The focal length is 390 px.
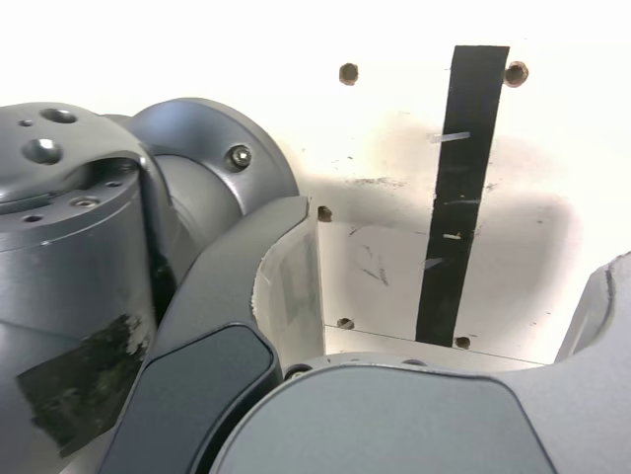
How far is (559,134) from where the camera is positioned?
15.3 centimetres

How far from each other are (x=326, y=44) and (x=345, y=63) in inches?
0.43

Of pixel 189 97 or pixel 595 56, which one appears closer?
pixel 595 56

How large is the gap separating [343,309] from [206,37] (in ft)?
0.512

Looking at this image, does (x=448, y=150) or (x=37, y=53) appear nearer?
(x=448, y=150)

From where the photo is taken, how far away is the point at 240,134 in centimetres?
17.6

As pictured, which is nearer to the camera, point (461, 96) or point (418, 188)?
point (461, 96)

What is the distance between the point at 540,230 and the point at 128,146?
0.169 meters

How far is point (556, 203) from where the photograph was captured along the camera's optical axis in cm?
16.5

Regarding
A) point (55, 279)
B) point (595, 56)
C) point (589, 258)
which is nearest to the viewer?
point (55, 279)

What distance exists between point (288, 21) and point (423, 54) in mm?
57

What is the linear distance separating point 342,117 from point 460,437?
0.479ft

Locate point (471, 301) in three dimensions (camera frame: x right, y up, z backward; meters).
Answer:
(0.082, -0.033, -0.199)

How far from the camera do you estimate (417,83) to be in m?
0.158

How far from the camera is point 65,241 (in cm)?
8.7

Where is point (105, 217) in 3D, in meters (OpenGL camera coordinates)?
(-0.050, 0.005, -0.093)

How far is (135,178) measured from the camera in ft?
0.333

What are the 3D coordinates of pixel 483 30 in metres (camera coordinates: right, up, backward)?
(0.064, 0.078, -0.143)

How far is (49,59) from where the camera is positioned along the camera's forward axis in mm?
197

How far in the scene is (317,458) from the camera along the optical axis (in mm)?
50

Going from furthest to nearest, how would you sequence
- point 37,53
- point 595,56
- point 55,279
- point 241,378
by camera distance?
point 37,53
point 595,56
point 55,279
point 241,378

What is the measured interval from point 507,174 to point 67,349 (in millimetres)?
171

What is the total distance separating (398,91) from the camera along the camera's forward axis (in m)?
0.161
